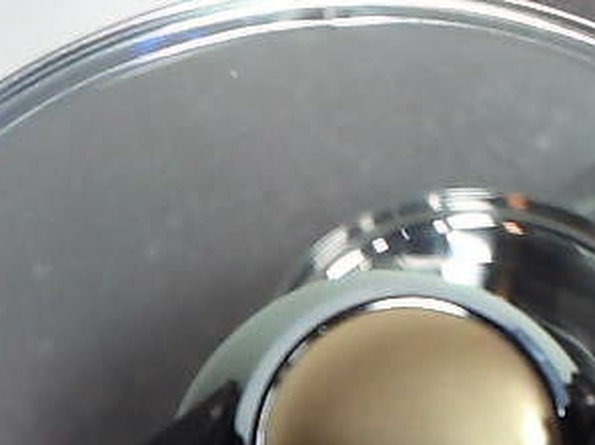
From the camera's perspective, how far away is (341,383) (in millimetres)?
110

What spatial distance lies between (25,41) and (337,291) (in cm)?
71.5

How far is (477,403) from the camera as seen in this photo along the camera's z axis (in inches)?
4.23

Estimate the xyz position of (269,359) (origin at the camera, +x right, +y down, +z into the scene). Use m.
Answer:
(-0.004, 0.017, 0.117)

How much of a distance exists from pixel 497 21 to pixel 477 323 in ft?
0.409

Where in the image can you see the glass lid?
[153,203]

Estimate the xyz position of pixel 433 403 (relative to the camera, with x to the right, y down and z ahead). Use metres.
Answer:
(0.016, 0.022, 0.107)

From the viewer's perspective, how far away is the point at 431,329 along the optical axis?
4.49 inches

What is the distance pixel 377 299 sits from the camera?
119 mm

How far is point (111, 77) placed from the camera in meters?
0.215

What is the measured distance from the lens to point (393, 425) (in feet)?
0.349

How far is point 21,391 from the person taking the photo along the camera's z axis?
0.524 m

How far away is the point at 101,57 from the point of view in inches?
8.32
